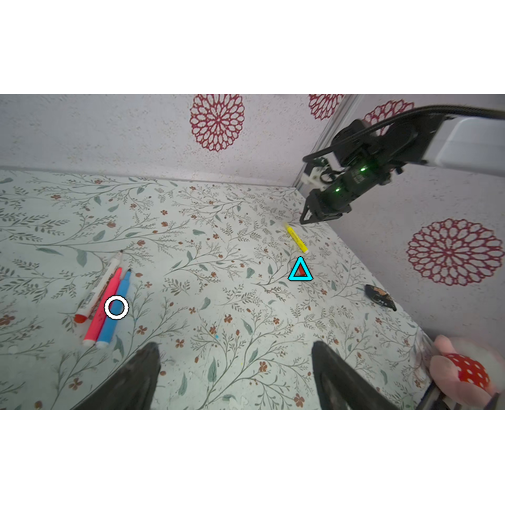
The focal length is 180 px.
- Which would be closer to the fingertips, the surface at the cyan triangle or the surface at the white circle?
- the surface at the white circle
